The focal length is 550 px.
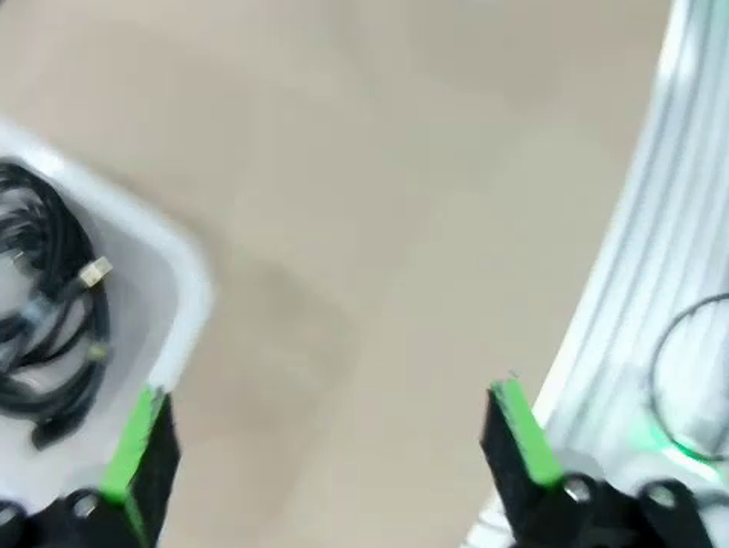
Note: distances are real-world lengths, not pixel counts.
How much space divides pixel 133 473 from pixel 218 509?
32.4 centimetres

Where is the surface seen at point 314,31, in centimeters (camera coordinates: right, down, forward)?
(-3.8, -19.2, 41.1)

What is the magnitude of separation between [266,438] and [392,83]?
0.932 ft

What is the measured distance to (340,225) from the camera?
40.1 centimetres

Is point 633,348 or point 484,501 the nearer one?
point 484,501

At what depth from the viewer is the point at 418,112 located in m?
0.41

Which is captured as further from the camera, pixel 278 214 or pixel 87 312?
pixel 278 214

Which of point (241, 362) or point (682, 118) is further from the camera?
point (682, 118)

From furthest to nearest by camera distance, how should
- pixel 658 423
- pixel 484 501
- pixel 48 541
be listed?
pixel 658 423
pixel 484 501
pixel 48 541

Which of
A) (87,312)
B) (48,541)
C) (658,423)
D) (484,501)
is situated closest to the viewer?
(48,541)

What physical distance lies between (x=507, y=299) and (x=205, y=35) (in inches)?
12.45

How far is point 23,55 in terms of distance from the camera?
0.41 metres

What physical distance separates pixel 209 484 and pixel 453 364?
0.20m

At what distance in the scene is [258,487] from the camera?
1.282 feet

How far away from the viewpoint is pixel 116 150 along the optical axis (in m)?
0.40

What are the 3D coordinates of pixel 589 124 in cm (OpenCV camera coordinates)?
(18.1, -11.7, 40.7)

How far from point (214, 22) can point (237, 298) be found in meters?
0.23

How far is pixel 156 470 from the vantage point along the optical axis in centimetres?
11.6

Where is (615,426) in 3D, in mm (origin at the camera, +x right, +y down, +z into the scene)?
(270, 164, 540)

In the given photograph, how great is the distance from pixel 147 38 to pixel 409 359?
0.34 m

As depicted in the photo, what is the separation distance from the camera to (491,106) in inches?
16.04

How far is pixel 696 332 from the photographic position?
1.792 ft

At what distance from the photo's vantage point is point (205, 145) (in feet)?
1.33
